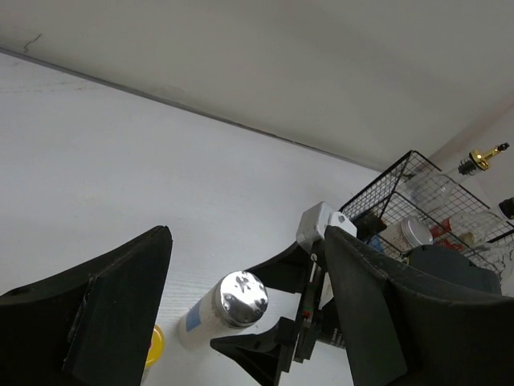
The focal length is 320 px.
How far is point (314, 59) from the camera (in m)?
0.648
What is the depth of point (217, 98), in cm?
69.3
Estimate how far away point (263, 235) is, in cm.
58.2
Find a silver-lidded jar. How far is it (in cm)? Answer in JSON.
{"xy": [234, 303], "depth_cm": 31.9}
